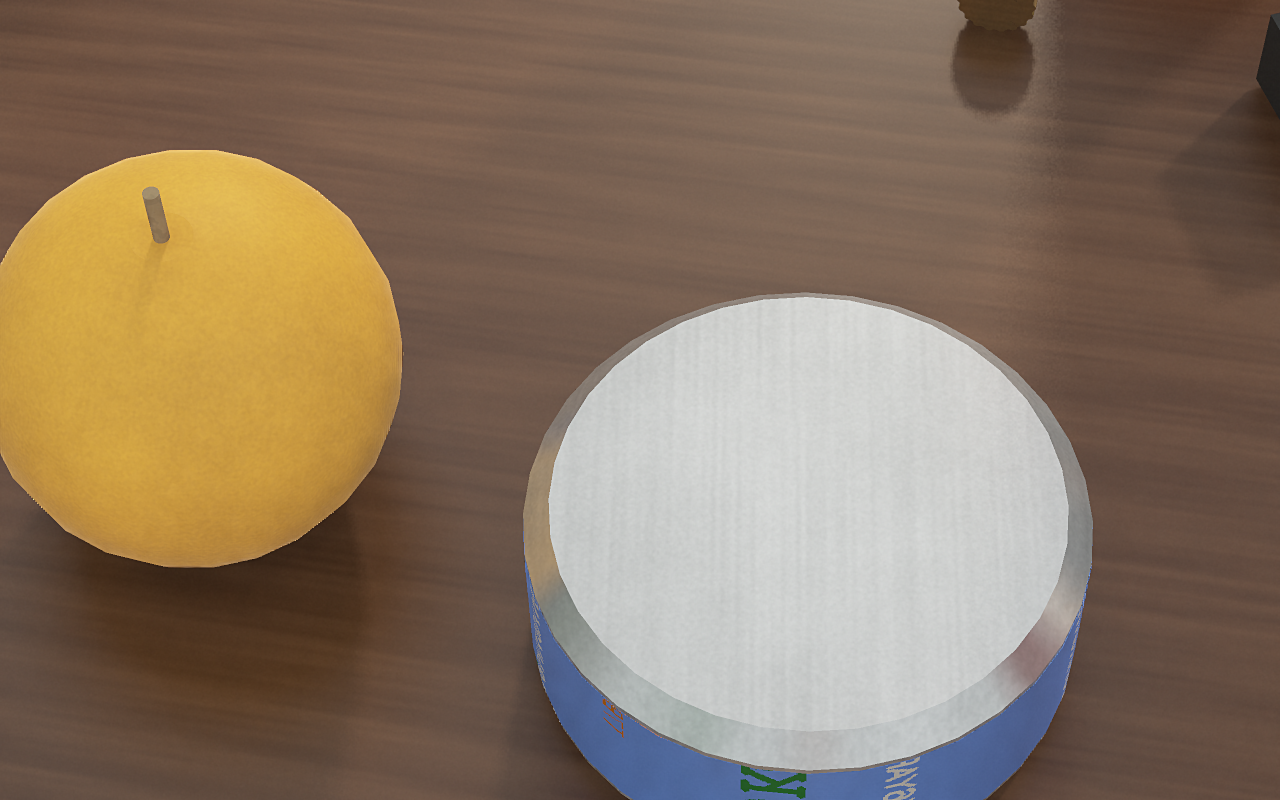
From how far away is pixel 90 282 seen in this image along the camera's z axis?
1.372 ft

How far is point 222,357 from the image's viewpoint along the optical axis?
0.415 meters

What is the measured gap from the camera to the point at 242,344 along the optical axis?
416 millimetres

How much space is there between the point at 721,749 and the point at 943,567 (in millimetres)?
43

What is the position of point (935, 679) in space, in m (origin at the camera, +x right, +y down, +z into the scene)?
(0.042, 0.040, 0.404)

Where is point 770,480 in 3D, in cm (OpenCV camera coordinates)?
(1.9, 1.2, 42.4)

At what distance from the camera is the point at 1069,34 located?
0.523 m

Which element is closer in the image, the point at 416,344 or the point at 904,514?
the point at 904,514

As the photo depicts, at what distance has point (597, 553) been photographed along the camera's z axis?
1.369ft

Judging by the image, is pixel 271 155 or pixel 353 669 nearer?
pixel 353 669

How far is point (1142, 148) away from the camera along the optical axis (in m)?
0.506

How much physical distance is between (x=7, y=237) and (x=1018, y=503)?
0.190 meters

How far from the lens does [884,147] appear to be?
50.8cm

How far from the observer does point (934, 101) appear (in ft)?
1.685

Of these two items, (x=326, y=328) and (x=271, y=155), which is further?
(x=271, y=155)

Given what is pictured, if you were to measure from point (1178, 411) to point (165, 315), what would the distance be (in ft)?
0.556

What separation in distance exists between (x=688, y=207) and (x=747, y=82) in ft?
0.102

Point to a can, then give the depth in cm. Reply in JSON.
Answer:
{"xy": [805, 558], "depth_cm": 41.6}
